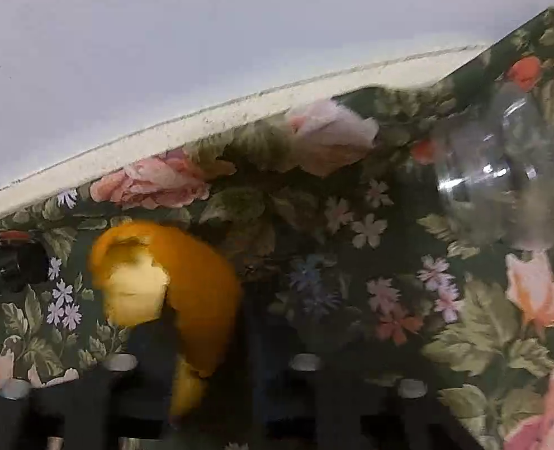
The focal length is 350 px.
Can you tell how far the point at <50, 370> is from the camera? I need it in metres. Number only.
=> 0.127
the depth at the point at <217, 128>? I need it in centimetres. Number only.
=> 12.1
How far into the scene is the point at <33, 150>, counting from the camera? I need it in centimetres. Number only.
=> 12.0
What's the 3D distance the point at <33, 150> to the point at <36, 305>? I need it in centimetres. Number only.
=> 8.2
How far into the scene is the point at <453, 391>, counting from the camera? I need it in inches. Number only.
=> 3.9
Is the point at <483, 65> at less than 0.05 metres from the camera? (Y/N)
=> N
